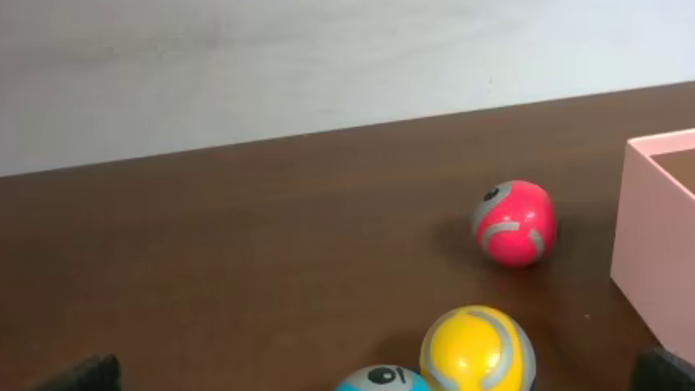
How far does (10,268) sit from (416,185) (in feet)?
1.210

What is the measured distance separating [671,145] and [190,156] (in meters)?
0.502

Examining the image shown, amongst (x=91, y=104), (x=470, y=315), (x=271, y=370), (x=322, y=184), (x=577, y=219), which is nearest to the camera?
(x=470, y=315)

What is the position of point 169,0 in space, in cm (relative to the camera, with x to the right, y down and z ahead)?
(-18.5, -20.3, 56.1)

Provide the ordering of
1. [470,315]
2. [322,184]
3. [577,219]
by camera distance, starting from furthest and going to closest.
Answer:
[322,184]
[577,219]
[470,315]

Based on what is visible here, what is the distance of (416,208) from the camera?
1.495 feet

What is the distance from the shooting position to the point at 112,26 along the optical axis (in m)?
0.575

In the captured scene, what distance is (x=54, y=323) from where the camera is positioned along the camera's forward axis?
406 mm

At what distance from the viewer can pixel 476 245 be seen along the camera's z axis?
0.397 m

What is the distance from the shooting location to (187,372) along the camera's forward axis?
0.340 metres

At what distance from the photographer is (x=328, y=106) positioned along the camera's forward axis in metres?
0.613

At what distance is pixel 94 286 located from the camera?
43.7 cm

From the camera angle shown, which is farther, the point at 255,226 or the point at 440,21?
the point at 440,21

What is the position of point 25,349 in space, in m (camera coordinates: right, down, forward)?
(-0.227, 0.109, 0.387)

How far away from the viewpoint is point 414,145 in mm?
561

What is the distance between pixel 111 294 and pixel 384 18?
37.7cm

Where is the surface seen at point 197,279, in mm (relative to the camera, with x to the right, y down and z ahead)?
(-117, 66, 422)

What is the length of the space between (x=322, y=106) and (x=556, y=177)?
0.279 m

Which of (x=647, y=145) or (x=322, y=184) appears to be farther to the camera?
(x=322, y=184)

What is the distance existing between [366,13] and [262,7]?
110 mm

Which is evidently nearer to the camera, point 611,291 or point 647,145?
point 647,145

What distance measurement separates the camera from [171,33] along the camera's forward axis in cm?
57.6

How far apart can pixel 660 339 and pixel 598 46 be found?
1.283ft
